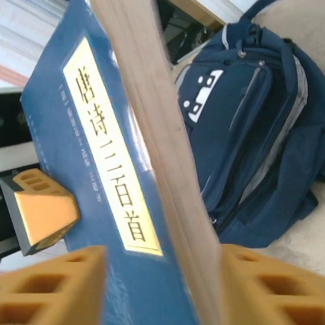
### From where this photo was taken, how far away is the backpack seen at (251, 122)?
about 35.3 cm

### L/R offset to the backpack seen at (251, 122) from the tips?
right by 11.5 cm

